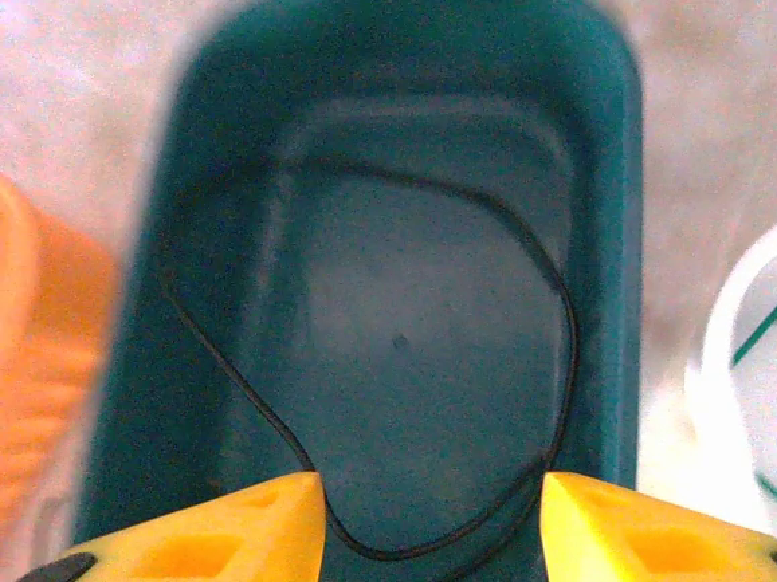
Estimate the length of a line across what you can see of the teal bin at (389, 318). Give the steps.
Actual span ~ 16.2 cm
Edges: (134, 256), (638, 267)
Span in the image = sqrt((638 - 134)**2 + (267 - 256)**2) = 504 px
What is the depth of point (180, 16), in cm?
28.4
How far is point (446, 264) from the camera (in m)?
0.225
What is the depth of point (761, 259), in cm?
14.6
